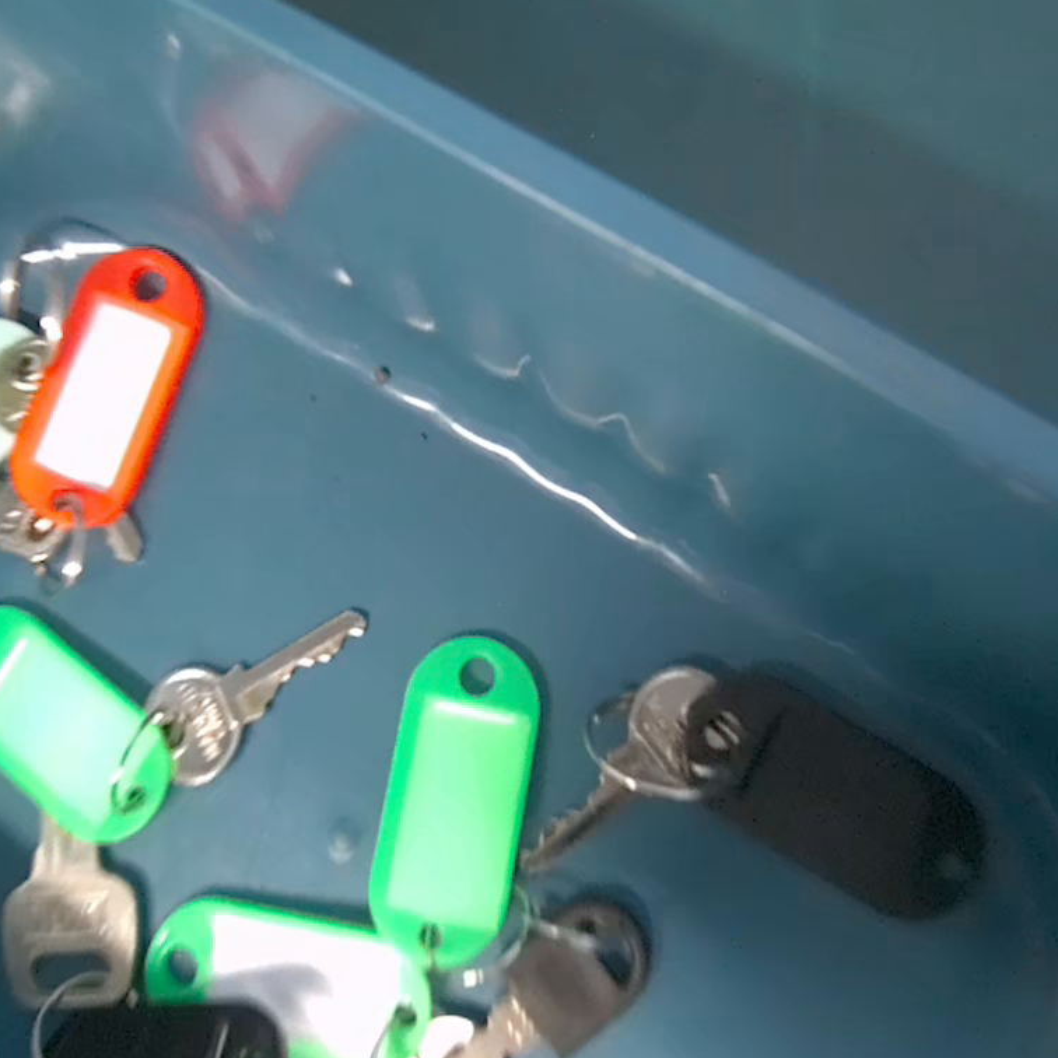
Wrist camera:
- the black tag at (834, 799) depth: 15 cm
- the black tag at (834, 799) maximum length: 5 cm
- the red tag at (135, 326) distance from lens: 16 cm
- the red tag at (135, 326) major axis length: 4 cm
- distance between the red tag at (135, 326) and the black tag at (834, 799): 13 cm
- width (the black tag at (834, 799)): 2 cm
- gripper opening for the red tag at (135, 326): 2 cm
